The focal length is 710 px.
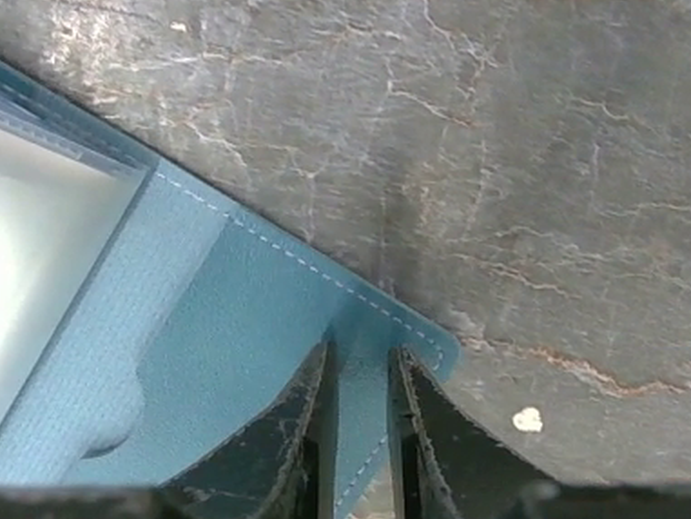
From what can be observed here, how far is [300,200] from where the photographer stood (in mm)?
147

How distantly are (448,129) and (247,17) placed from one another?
0.045m

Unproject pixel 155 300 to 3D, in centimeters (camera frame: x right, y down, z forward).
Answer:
(-3.9, 0.9, 14.9)

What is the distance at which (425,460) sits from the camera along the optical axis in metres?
0.086

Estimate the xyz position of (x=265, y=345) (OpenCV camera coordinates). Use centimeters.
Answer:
(-1.7, 1.9, 15.3)

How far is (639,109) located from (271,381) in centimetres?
9.7

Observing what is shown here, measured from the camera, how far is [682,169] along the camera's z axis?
0.149 meters

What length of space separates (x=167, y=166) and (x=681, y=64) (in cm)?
10.6

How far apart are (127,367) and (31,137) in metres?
0.050

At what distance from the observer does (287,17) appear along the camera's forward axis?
0.451ft

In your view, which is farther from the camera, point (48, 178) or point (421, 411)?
point (48, 178)

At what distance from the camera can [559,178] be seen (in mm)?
148

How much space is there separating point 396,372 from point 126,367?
6.3cm

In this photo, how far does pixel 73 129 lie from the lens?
0.140 m

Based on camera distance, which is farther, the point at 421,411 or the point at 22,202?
the point at 22,202

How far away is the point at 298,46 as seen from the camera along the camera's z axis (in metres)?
0.139

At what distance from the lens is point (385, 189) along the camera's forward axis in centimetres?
14.7

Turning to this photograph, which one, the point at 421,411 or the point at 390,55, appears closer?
the point at 421,411

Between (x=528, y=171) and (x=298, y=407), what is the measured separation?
0.073 meters

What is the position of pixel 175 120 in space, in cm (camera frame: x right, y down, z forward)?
(-3.3, -2.7, 14.1)

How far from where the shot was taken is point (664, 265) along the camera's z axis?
154 millimetres
